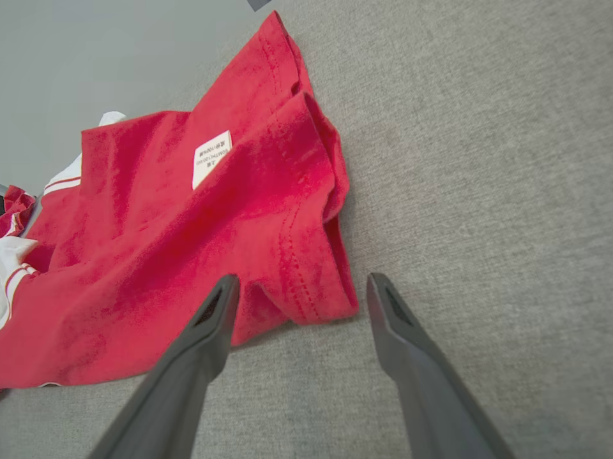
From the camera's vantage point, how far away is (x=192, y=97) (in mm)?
278

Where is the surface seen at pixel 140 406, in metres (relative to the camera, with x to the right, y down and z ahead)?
(-0.032, 0.034, 0.057)

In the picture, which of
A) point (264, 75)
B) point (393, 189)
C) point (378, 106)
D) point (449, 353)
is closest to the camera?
point (449, 353)

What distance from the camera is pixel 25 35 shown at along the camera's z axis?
0.611 meters

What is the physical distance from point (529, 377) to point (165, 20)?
761 mm

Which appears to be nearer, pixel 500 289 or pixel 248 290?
pixel 500 289

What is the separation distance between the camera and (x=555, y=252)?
8.9 centimetres

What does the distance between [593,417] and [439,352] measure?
4.0cm

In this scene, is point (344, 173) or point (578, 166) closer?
point (578, 166)

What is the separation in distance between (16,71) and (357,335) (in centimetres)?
93.7

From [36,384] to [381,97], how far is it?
0.932 ft

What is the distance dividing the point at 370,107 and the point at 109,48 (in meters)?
0.729

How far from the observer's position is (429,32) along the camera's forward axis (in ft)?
0.507

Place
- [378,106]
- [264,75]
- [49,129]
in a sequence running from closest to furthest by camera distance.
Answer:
[378,106] < [264,75] < [49,129]

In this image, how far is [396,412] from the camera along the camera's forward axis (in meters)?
0.091

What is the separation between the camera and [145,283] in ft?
0.542

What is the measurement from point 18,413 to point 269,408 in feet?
0.838

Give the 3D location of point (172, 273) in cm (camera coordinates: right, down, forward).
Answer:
(-7.1, 2.3, 16.3)

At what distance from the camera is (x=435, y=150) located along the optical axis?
0.122 metres

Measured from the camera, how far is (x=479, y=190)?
0.107 meters

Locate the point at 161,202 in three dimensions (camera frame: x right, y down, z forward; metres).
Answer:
(-0.095, -0.018, 0.204)

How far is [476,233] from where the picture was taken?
0.334 ft

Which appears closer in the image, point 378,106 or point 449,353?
point 449,353
